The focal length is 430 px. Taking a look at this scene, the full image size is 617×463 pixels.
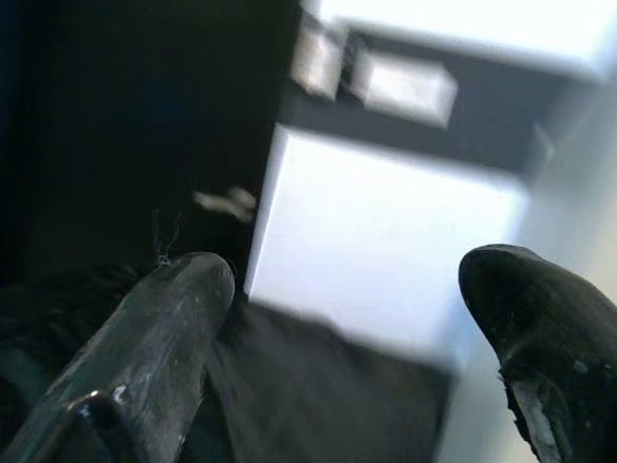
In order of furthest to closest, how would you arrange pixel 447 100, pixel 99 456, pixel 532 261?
pixel 447 100, pixel 532 261, pixel 99 456

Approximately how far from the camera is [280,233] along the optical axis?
814mm

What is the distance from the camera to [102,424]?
0.06 metres

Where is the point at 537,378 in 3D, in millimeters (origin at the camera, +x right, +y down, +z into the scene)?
(40, 26, 74)

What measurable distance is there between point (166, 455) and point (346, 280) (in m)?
0.72

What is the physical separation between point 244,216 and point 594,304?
81.3cm

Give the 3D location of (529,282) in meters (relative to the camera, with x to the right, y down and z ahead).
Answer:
(0.040, 0.009, 0.077)

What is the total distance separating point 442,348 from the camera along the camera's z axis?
74.3 cm

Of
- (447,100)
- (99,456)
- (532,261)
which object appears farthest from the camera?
(447,100)

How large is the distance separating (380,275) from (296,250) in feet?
0.53

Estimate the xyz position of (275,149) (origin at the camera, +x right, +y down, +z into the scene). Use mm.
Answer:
(-62, -159, 818)

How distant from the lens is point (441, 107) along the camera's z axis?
2.372 feet

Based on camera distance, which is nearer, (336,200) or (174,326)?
(174,326)

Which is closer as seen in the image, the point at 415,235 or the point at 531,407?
the point at 531,407

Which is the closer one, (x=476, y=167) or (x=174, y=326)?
(x=174, y=326)

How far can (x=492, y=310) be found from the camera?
0.09 m

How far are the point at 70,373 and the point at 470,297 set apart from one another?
80 millimetres

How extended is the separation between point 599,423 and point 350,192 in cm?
73.1

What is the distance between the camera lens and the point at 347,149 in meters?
0.78

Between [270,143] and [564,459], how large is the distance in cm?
80.0

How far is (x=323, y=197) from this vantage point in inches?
31.41

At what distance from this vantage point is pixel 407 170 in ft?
2.49

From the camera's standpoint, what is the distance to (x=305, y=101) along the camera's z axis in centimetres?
79.9
